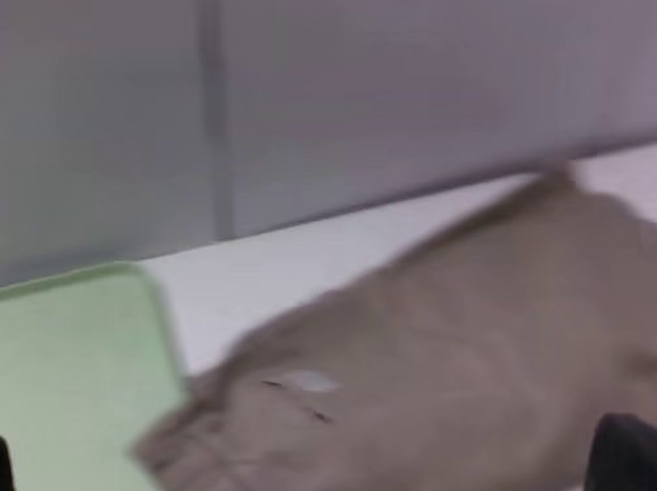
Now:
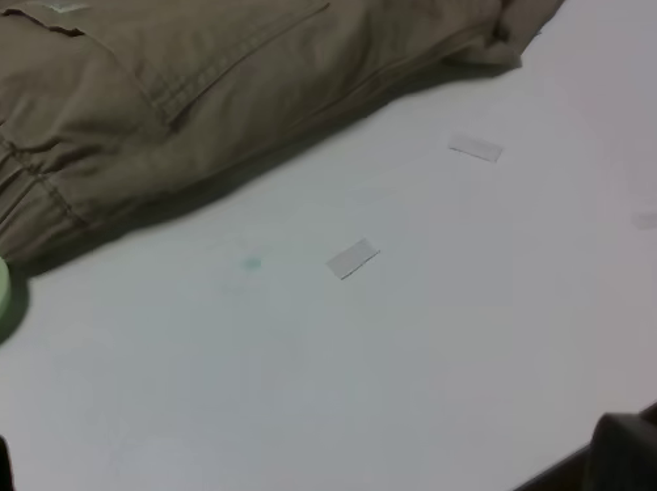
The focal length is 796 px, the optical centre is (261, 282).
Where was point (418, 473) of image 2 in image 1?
out of view
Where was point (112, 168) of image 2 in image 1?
out of view
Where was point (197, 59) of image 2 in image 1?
[416, 453]
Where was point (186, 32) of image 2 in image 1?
[409, 426]
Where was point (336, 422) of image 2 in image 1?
out of view
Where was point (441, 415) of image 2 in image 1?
out of view
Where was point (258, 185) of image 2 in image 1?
out of view
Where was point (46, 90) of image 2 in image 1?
[294, 466]
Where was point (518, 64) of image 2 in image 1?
out of view
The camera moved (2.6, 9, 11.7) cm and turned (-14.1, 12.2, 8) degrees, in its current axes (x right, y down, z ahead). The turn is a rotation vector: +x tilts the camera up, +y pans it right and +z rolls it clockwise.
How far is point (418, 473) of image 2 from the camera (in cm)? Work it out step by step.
In image 1: out of view, so can't triangulate
Estimated depth ≈ 35.7 cm
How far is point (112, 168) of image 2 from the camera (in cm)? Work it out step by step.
In image 1: out of view, so can't triangulate
Estimated depth ≈ 40.8 cm
